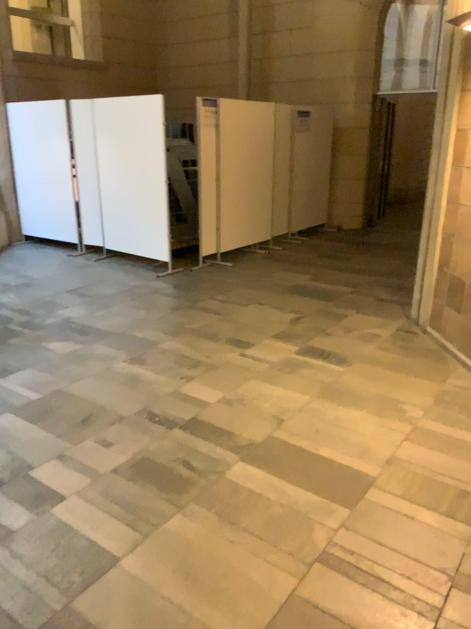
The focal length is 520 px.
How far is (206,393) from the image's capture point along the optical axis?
10.6 ft

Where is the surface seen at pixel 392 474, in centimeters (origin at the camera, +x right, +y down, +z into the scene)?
(76, 80, 248)

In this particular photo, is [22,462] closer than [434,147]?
Yes

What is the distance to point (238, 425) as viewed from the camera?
9.47 feet

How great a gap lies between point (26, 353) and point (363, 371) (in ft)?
7.95

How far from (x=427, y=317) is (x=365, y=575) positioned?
273 cm

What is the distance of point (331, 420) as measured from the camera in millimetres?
2949

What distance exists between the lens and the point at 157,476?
8.02ft

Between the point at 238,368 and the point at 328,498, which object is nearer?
the point at 328,498

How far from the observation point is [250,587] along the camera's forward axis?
1.86 metres

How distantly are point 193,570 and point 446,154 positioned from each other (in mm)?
3354

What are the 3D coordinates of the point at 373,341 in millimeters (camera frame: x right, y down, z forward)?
(1086, 266, 4062)

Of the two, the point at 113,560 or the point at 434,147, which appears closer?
the point at 113,560

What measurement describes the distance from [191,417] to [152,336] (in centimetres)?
129

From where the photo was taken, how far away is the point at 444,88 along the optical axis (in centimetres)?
383

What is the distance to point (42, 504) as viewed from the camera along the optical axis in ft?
7.41

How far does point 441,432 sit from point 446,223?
181 cm

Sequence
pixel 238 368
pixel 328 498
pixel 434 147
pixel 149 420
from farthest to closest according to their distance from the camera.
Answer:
1. pixel 434 147
2. pixel 238 368
3. pixel 149 420
4. pixel 328 498

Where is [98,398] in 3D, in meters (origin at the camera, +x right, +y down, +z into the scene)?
(-0.83, 0.55, 3.16)

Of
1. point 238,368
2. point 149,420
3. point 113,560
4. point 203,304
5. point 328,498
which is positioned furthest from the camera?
point 203,304

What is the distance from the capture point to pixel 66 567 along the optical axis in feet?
6.34

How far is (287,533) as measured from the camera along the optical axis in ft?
6.92

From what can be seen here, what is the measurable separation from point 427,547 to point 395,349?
204cm
